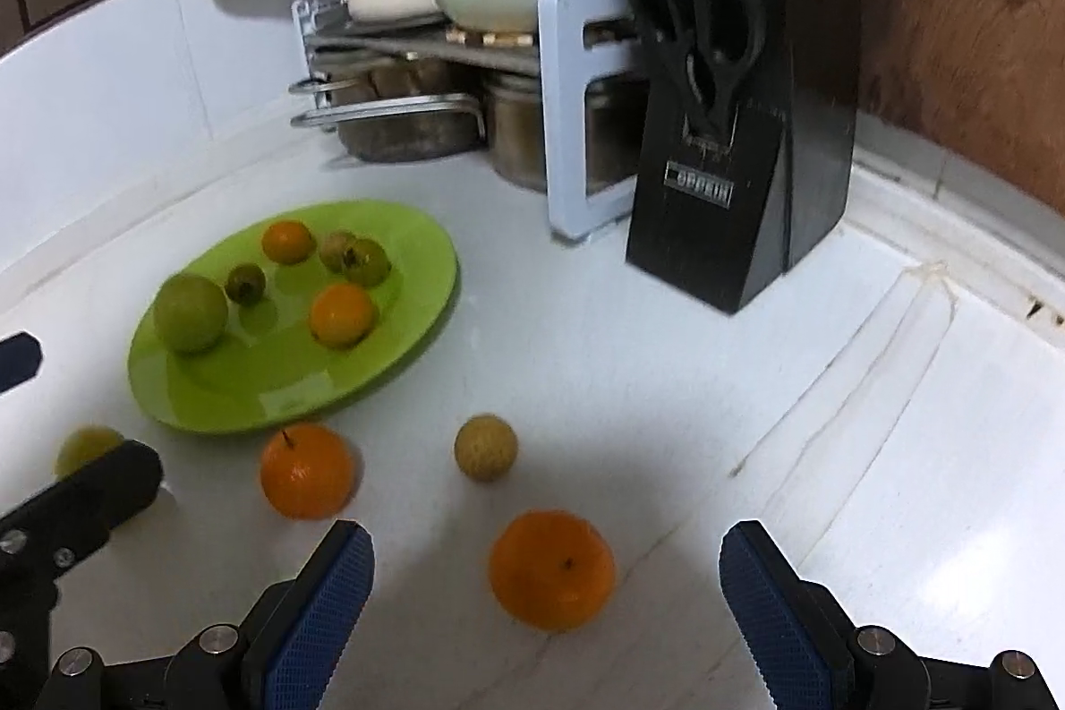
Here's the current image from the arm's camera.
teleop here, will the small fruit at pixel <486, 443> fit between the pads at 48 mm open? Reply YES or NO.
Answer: YES.
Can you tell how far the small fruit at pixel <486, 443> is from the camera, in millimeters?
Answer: 218 mm.
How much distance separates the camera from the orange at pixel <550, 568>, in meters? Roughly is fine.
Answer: 0.17 m.
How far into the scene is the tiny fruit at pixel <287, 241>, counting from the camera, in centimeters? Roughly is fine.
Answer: 34 cm.
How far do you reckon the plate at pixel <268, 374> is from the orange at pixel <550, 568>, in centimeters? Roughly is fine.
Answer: 20 cm.
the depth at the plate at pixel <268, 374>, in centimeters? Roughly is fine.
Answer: 27 cm.
